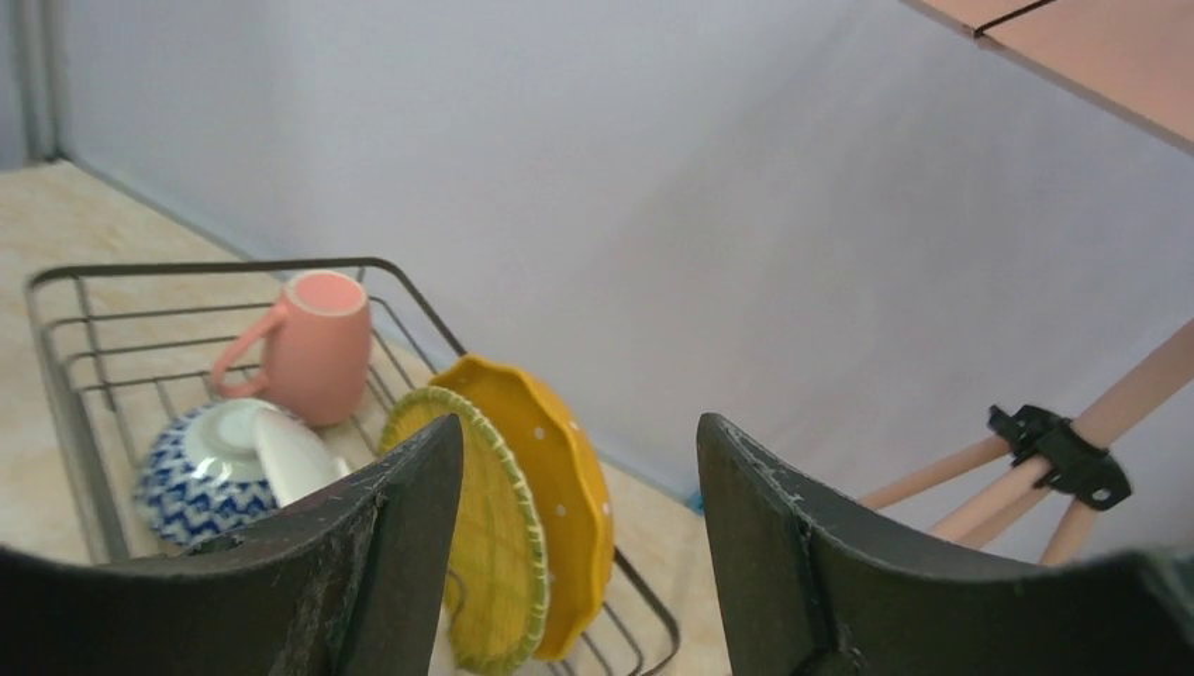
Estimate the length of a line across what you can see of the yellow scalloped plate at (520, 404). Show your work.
True size ≈ 16.0 cm
Edges: (492, 362), (591, 623)
Size in pixels = sqrt((591 - 492)^2 + (623 - 362)^2) = 279 px
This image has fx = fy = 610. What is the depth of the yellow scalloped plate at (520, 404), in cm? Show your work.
Distance from the camera = focal length * true size / size in pixels = 610 * 16.0 / 279 = 35.0 cm
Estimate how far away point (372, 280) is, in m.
0.65
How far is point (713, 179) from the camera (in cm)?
51.7
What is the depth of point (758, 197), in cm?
51.5
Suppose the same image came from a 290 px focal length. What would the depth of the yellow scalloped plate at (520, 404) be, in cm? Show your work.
Distance from the camera = focal length * true size / size in pixels = 290 * 16.0 / 279 = 16.6 cm
